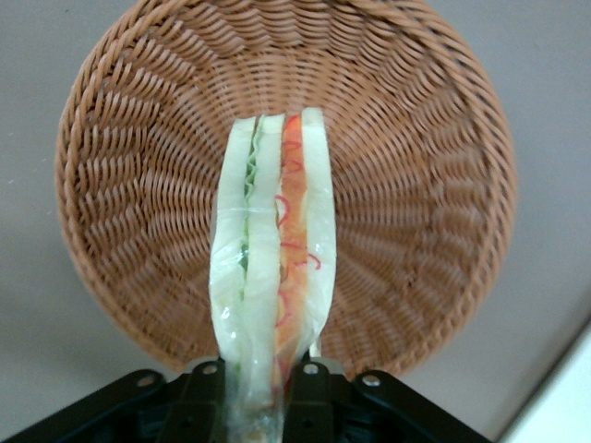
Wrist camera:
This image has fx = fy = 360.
I need the depth offset of the spot at pixel 56,409 relative to the sandwich seen at 273,259, please. (Unit: cm) Number only.
Answer: 23.6
The spot at pixel 198,406 vs the spot at pixel 306,285: is the first one nearer the camera?
Answer: yep
